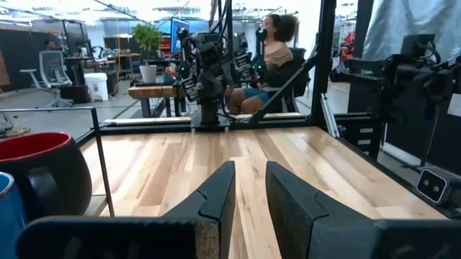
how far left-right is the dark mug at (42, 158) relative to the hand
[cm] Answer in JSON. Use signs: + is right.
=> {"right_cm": -19.8}
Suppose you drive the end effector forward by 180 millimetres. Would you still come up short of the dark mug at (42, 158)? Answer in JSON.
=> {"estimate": false}
